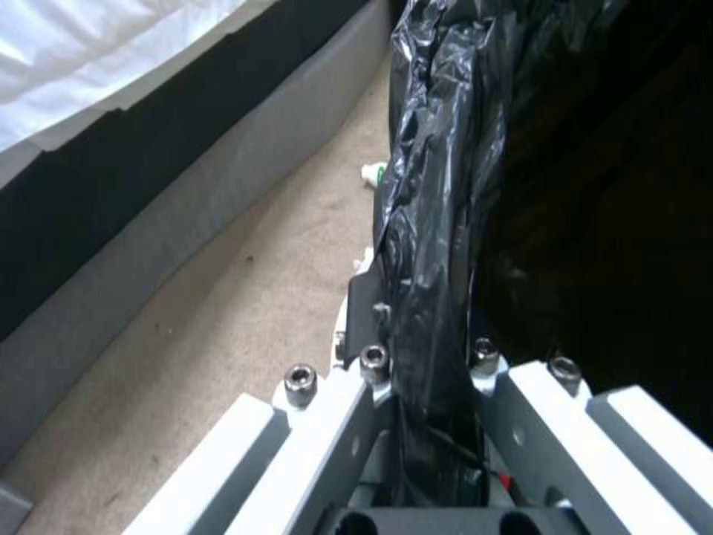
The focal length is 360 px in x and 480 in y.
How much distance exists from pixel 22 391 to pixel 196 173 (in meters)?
0.410

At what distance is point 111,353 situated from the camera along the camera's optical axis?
689 mm

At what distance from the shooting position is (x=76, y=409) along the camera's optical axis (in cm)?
62.2

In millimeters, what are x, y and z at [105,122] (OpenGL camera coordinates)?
(-368, 164, -527)

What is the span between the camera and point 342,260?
0.709m

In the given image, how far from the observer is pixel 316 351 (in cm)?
58.8

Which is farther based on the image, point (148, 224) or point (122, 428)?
point (148, 224)

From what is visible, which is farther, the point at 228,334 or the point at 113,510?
the point at 228,334

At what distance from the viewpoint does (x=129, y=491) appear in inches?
19.83

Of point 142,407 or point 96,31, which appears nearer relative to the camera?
point 96,31

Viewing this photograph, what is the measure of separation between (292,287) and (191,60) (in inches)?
13.84

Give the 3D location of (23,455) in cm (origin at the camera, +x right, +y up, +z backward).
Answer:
(-54.5, -22.9, -58.7)

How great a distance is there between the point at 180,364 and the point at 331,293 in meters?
0.281

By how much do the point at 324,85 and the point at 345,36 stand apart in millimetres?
182

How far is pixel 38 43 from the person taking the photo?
16.47 inches

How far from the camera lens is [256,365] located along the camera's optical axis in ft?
1.948

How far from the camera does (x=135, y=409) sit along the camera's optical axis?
0.593 metres

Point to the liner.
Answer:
(434,224)
